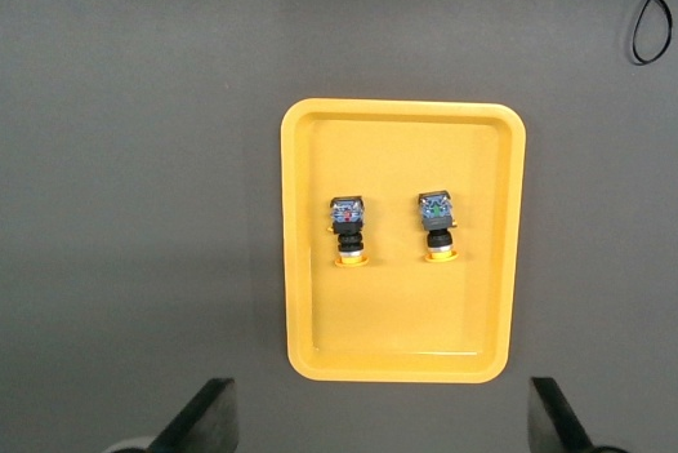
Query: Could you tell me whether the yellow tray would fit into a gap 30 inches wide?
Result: Yes.
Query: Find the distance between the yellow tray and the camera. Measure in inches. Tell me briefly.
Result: Looks like 24.3 inches.
